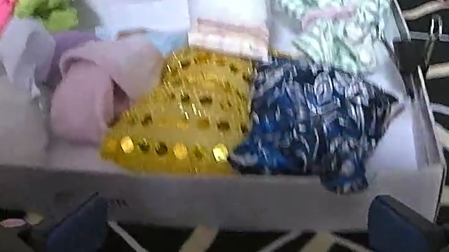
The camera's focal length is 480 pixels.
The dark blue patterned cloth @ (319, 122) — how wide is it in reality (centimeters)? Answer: about 6.0 centimeters
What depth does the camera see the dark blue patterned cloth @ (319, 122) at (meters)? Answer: about 0.201 meters
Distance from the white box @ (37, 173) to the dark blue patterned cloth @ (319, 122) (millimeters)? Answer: about 129 millimeters
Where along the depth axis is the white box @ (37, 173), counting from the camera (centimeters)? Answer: about 20.1 centimeters
